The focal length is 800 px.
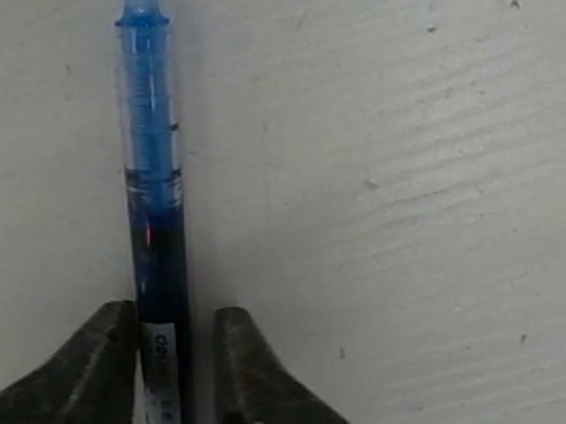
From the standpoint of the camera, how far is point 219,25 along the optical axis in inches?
5.21

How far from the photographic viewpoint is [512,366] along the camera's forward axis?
15.8 cm

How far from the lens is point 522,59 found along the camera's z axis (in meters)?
0.139

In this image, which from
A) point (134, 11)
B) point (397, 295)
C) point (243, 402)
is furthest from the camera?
point (397, 295)

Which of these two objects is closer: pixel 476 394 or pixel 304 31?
pixel 304 31

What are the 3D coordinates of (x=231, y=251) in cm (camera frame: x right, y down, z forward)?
(-1.0, 0.7, 14.6)

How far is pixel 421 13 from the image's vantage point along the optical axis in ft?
0.442

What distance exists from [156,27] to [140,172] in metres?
0.024

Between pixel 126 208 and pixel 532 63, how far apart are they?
74 millimetres

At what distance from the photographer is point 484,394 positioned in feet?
0.523

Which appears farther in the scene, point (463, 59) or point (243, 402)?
point (463, 59)

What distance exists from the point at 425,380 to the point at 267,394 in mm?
69

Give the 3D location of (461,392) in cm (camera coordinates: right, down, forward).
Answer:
(3.5, 3.6, 15.9)

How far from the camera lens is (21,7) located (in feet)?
0.422

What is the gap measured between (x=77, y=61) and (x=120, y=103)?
0.033ft

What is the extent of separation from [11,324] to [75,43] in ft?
0.180

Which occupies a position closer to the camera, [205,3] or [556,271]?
[205,3]

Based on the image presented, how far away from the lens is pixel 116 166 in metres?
0.139

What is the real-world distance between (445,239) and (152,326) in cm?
5.6

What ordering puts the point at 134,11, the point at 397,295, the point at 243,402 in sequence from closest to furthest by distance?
the point at 243,402 < the point at 134,11 < the point at 397,295

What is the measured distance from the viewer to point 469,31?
13.6cm

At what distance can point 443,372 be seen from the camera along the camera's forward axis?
15.7 centimetres

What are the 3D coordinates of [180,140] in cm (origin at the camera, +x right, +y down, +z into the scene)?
(-1.8, -1.2, 13.8)
